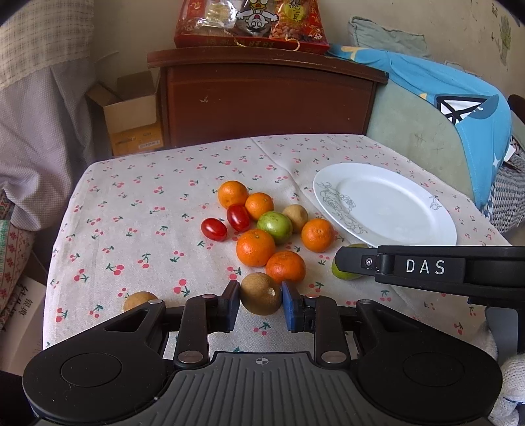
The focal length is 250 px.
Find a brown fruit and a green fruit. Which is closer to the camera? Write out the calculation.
Brown fruit: pixel (261, 293), depth ≈ 13.9 cm
Green fruit: pixel (275, 227), depth ≈ 21.5 cm
Depths: 13.9 < 21.5
Closer to the camera: brown fruit
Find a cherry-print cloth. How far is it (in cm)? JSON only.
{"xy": [138, 210], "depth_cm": 25.1}
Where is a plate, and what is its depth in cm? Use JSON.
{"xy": [384, 204], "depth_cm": 29.4}
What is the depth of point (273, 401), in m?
0.04
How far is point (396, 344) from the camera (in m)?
0.06
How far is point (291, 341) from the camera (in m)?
0.16
